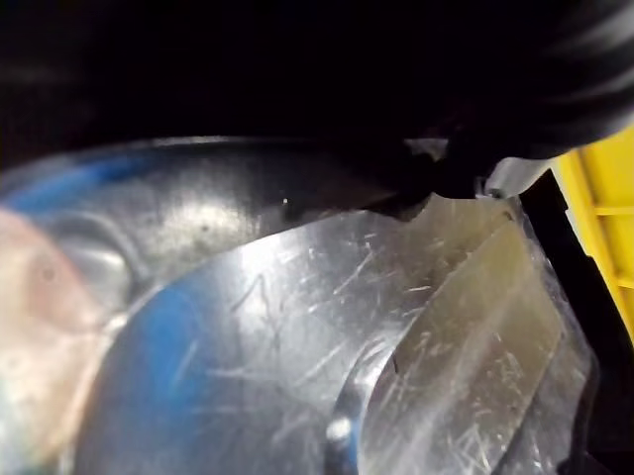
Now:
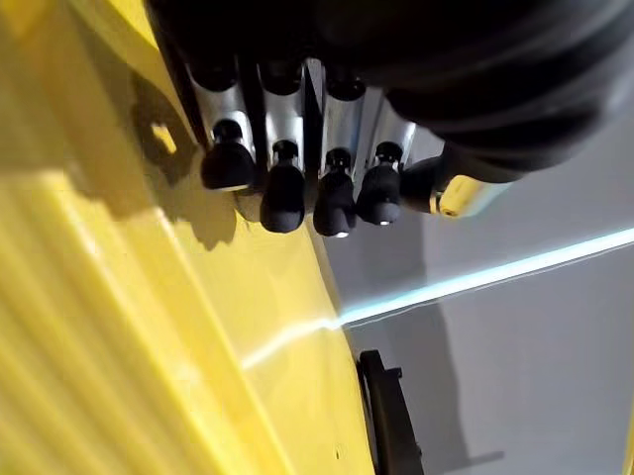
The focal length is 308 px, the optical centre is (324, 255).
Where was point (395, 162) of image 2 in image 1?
moved
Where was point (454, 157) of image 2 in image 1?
on the gripper
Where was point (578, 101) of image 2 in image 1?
on the gripper
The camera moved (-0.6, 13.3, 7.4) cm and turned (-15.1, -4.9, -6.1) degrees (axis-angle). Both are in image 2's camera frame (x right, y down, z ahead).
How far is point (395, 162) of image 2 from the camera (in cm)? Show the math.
In image 1: it moved, so can't triangulate
Depth by eye ≈ 11.0 cm
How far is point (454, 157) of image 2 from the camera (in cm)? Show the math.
In image 1: it moves with the camera, so can't triangulate
Depth by eye ≈ 8.4 cm
